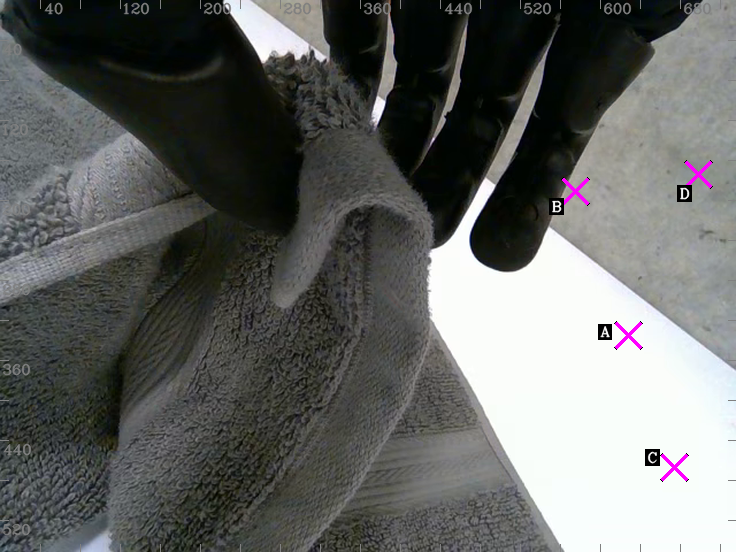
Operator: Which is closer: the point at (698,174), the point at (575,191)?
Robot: the point at (698,174)
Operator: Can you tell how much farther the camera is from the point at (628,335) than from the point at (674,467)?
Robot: ~4.7 inches
